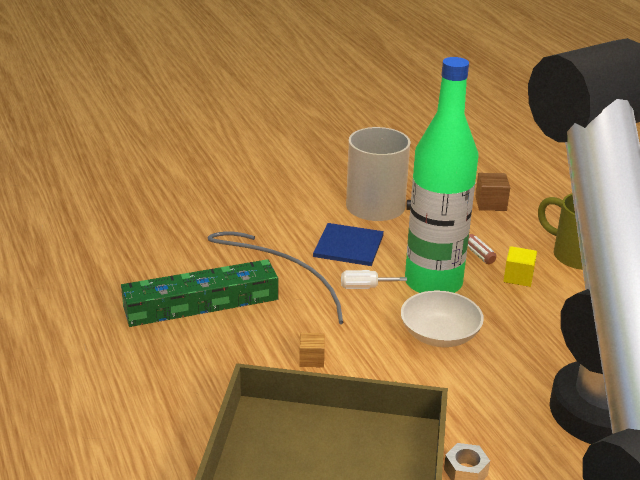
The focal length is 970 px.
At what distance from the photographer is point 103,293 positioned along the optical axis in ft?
4.027

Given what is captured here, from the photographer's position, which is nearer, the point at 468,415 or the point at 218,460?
the point at 218,460

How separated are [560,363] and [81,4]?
1.444m

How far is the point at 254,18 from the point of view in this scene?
2.081m

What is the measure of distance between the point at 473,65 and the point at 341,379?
1.019m

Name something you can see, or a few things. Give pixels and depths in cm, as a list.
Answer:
- bottle (443, 190): 115.5 cm
- bowl (441, 318): 119.1 cm

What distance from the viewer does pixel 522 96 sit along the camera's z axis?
1766 mm

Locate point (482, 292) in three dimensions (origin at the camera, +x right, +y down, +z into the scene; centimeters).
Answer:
(20.8, 6.7, 124.6)

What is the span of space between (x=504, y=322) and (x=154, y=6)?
126.6cm

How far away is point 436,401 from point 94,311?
1.448 feet

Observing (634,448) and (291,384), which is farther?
(291,384)

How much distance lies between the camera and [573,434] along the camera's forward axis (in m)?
1.022

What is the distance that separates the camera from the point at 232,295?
119.5 cm

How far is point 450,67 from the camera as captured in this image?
1.097 m

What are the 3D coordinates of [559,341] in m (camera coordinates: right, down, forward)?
(0.287, 0.121, 1.164)

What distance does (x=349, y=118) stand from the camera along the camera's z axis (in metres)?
1.673

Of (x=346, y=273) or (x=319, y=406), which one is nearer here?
(x=319, y=406)

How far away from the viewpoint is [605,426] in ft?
3.270
